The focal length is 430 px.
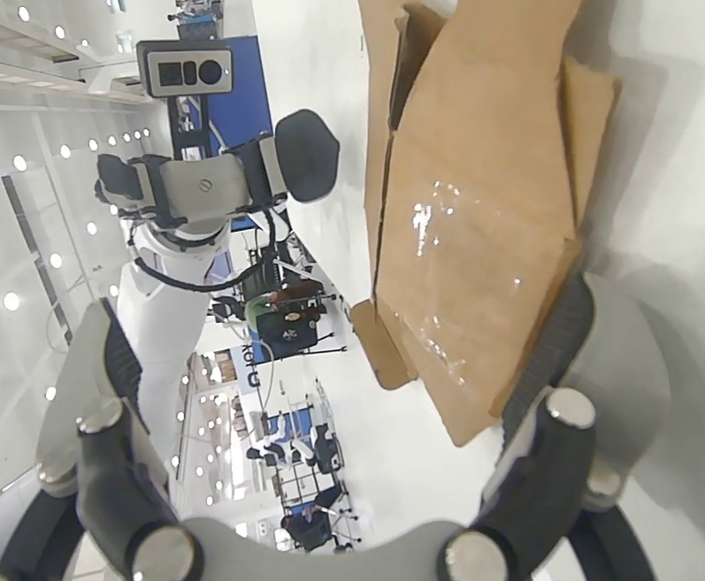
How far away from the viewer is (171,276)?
14.83 inches

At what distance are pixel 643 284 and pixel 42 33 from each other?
316.71 inches

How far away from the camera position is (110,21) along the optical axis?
5.92 m

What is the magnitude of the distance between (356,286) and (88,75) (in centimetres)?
799.6

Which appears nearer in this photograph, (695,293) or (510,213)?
(695,293)

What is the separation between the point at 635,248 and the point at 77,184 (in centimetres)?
791.2

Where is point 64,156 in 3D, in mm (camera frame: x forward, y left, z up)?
(6219, 4531, 2160)

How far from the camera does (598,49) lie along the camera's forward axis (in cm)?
10.1

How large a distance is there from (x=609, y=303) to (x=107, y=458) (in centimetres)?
10.1

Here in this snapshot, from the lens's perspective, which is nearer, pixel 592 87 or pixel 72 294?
pixel 592 87

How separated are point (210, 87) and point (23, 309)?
21.994ft

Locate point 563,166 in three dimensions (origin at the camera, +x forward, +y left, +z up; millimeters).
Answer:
(103, -51, 30)

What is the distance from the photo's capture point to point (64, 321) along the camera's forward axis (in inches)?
233.33

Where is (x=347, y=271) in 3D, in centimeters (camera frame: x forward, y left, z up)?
(37.4, -0.2, 1.9)

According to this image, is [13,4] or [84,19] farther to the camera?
[84,19]

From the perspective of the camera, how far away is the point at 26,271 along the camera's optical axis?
216.44 inches

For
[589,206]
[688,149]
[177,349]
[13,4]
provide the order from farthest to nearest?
[13,4], [177,349], [589,206], [688,149]

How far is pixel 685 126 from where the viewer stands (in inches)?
3.43

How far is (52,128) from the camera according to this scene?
20.113ft

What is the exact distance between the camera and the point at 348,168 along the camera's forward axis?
0.31 m

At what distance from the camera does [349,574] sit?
2.26 inches

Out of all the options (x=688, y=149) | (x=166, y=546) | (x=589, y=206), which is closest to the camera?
(x=166, y=546)

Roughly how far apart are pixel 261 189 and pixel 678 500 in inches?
10.01
